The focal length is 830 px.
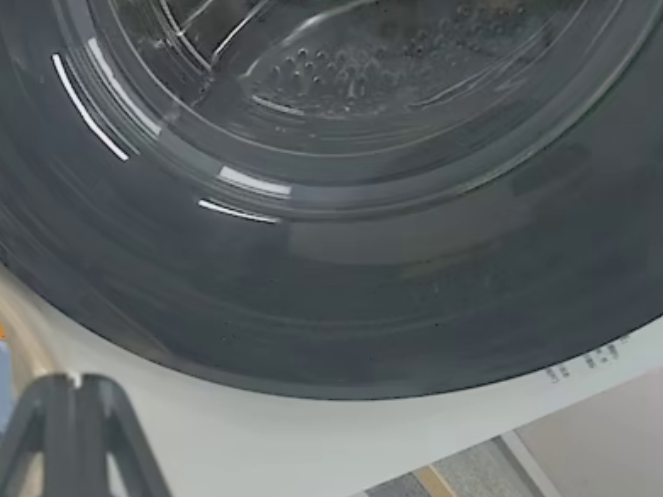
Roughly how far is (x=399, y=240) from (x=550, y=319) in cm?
8.6

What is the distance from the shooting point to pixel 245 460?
0.585 m

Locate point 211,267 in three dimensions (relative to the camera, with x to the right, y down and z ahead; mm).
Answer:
(-68, 11, 485)

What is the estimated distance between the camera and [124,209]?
1.548ft

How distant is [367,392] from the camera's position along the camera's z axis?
0.504 metres

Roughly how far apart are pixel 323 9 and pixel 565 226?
0.554ft

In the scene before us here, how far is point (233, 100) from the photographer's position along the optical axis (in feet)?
1.648

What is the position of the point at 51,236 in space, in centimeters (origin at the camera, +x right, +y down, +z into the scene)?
(-15.9, -0.8, 47.0)

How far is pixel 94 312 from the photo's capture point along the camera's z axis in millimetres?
490

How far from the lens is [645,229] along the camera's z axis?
0.456 meters

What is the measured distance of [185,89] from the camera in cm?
50.0

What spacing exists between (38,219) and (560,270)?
0.915ft

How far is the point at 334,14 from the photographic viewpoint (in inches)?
18.92

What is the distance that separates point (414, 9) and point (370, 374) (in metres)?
0.198

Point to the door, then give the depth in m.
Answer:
(426, 38), 0.476 m
